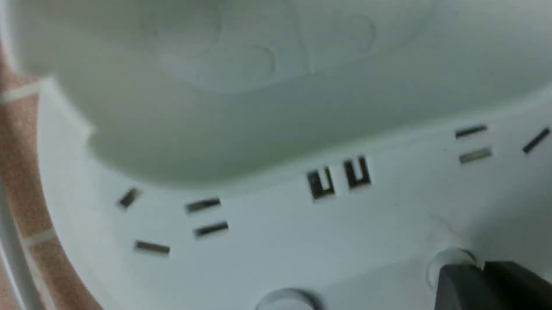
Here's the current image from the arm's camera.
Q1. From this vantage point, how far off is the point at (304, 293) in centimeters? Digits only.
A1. 13.0

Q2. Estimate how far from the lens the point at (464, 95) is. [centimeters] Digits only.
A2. 7.2

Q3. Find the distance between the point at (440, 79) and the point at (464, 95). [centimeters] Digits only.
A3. 1.2

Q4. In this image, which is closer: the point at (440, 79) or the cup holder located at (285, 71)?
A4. point at (440, 79)

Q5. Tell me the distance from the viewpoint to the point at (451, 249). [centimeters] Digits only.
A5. 13.1

